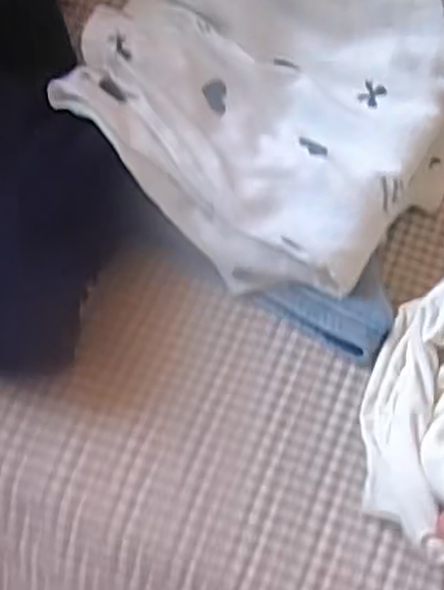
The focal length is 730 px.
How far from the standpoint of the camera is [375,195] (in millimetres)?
489

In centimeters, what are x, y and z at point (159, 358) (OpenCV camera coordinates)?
(-4.2, 4.4, 49.6)

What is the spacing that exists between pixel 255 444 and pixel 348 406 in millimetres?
68

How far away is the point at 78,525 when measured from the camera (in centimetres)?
45.1

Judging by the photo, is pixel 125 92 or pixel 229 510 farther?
pixel 125 92

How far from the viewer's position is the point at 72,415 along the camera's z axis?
0.473m

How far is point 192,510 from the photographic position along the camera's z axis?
1.440 feet

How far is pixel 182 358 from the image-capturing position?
49.6cm

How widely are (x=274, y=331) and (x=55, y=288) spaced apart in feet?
0.495

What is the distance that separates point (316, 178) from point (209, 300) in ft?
0.362

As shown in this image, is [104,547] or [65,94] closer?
[104,547]

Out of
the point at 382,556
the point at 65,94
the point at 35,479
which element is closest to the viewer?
the point at 382,556

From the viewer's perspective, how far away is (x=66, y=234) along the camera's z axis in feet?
1.691

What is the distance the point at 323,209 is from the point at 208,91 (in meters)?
0.124

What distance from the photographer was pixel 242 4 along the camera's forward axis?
552 millimetres

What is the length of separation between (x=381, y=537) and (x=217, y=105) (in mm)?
314

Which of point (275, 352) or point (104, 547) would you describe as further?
point (275, 352)

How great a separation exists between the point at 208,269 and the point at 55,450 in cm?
16.5

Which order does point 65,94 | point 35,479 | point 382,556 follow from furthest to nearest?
point 65,94 → point 35,479 → point 382,556

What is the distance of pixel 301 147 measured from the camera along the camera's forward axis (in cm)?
50.8

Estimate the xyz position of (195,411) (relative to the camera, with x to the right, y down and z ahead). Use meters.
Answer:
(-0.017, 0.077, 0.473)

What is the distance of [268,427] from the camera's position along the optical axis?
0.464m

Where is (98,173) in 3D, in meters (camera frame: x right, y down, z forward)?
(-0.083, -0.080, 0.525)
